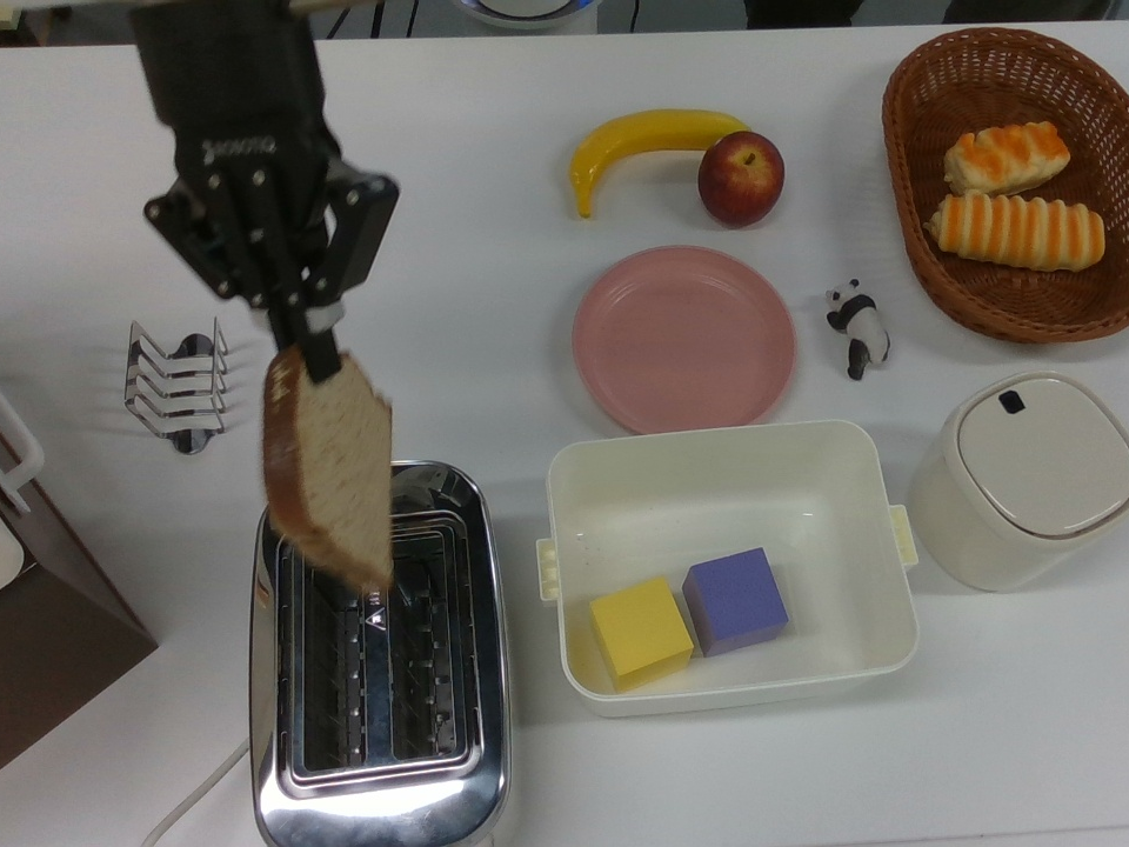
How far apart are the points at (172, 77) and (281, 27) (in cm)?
5.0
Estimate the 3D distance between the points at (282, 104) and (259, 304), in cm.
9.8
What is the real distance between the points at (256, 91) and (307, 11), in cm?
4.7
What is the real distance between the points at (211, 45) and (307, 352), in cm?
14.3
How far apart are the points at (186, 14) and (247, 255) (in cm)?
10.8
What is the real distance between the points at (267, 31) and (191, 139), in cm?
7.1
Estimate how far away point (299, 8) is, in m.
0.452
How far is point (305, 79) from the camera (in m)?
0.454
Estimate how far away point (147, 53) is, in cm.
43.8
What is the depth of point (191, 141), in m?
0.477
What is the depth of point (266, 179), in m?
0.461
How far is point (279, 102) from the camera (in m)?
0.446
